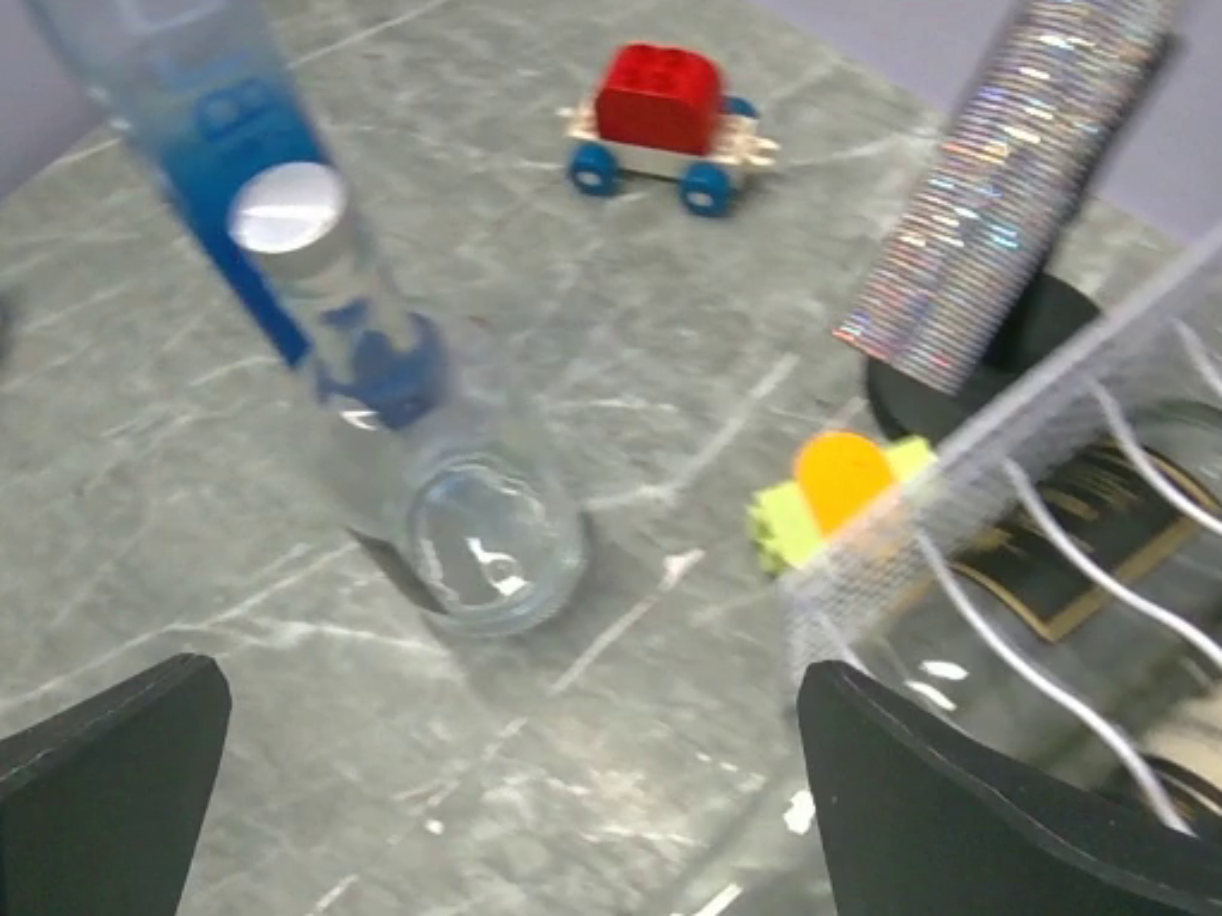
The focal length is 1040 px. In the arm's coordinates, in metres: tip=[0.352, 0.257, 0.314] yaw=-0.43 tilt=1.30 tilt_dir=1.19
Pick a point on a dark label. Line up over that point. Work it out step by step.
Dark label: at (1120, 522)
Going straight down, the gripper lands at: (671, 898)
Error right in the picture: about 0.167 m
Error up in the picture: about 0.113 m
Picture right, in the arm's axes = (cos(yaw), sin(yaw)) = (cos(-0.43), sin(-0.43)) = (0.909, -0.417)
Picture up, in the arm's axes = (-sin(yaw), cos(yaw)) = (0.417, 0.909)
Move = error right * picture right + error up * picture up = 0.167 * (0.909, -0.417) + 0.113 * (0.417, 0.909) = (0.199, 0.033) m
New position = tip + move = (0.352, 0.257) + (0.199, 0.033) = (0.551, 0.290) m
Distance to move = sqrt(0.199^2 + 0.033^2) = 0.202 m
Lined up before the move (within 0.02 m)? 0.202 >= 0.02, so no
